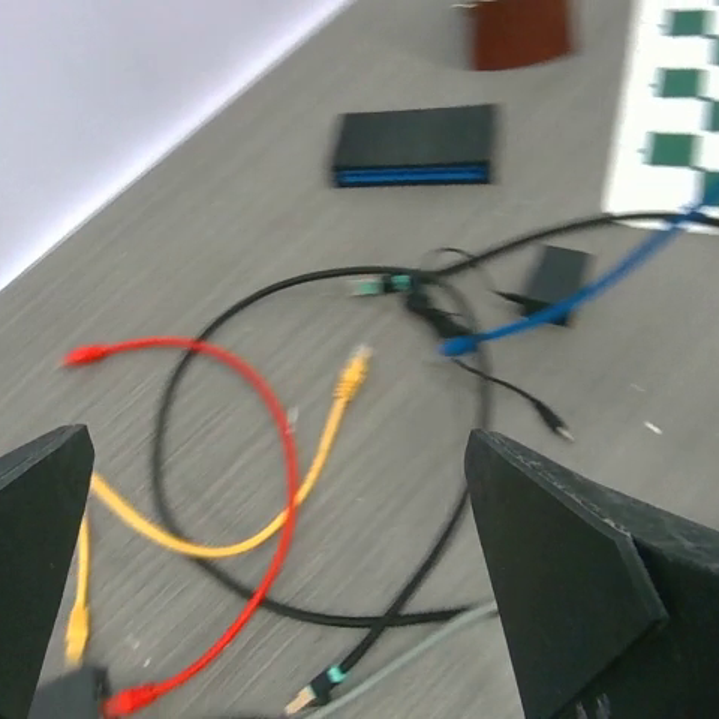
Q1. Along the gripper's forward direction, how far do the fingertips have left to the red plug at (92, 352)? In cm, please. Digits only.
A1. 28.5

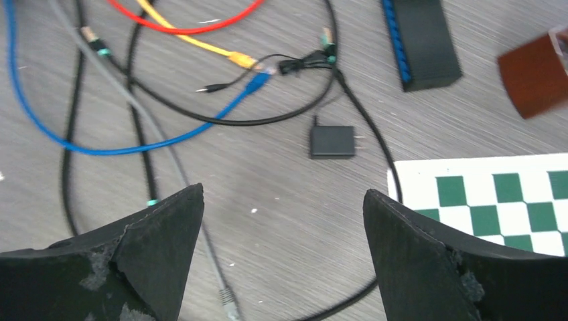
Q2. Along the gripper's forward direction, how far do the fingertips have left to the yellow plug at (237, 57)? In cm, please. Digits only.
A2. 23.3

